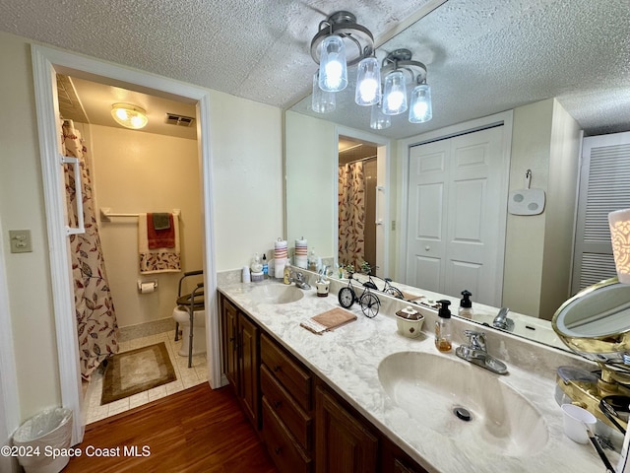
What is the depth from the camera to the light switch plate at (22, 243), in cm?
125.3
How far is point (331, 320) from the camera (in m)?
1.188
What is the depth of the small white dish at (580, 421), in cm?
55.0
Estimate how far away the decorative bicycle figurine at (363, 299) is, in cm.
135.6
